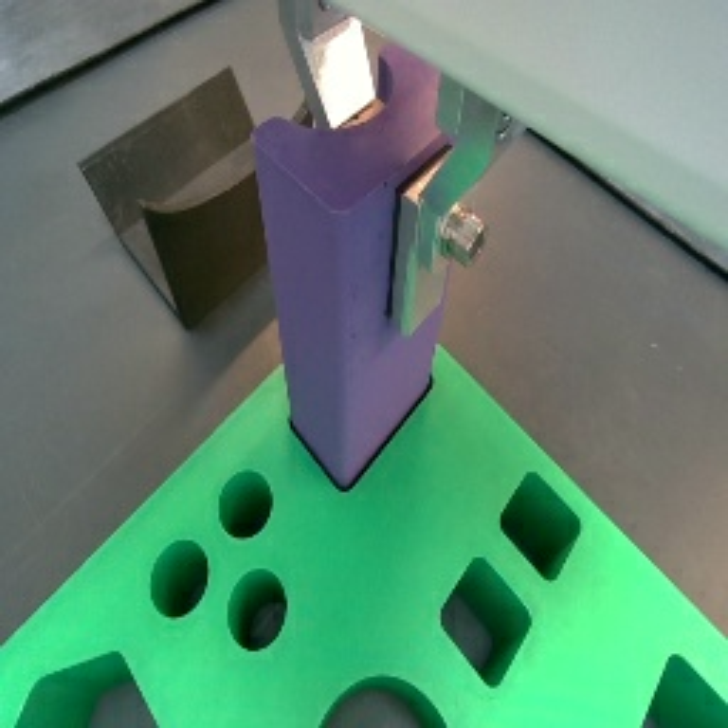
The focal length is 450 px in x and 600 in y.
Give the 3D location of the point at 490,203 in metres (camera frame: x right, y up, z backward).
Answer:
(0.101, 0.092, -0.332)

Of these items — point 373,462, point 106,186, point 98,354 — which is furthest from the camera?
point 106,186

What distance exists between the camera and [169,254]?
237 millimetres

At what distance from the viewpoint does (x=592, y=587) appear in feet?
0.582

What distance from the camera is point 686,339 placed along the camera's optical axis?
0.288 m

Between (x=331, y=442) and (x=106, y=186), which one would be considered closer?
(x=331, y=442)

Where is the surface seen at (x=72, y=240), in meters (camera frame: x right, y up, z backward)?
(-0.193, 0.065, -0.301)

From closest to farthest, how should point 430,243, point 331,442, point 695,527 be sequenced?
1. point 430,243
2. point 331,442
3. point 695,527

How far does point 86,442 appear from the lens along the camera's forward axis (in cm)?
24.3

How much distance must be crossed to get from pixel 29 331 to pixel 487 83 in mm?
298

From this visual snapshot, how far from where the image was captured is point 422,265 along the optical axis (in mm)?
128

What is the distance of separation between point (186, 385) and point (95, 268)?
0.322 ft

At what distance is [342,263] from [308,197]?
15 mm

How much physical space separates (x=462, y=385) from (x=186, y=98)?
0.244 metres

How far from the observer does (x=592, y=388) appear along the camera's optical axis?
0.270m

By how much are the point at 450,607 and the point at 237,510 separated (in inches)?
4.13

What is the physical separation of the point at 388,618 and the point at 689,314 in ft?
0.874

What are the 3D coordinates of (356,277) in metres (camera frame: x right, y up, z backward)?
(0.000, 0.018, -0.122)

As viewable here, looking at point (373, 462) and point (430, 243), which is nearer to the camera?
point (430, 243)

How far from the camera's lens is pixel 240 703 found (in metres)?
0.154

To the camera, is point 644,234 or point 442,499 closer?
point 442,499

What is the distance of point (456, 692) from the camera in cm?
15.8

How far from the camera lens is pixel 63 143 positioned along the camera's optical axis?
34.1 cm
